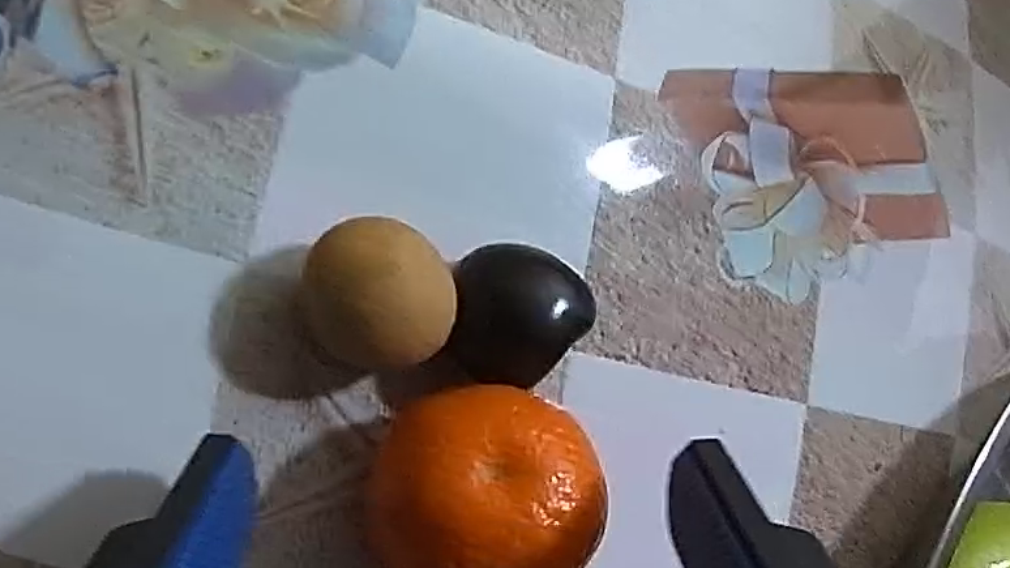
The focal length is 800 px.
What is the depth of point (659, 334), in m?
0.168
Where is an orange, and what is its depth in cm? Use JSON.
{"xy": [487, 487], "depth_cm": 11.5}
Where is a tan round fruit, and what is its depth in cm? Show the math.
Position in the image: (377, 286)
Opposite edges: (300, 293), (454, 293)
Span in pixels = 454 − 300 = 154 px
Real span ≈ 2.5 cm
Depth = focal length × real span / span in pixels = 800 × 2.5 / 154 = 13.0 cm
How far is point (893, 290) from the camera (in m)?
0.195
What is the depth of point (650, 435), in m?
0.163
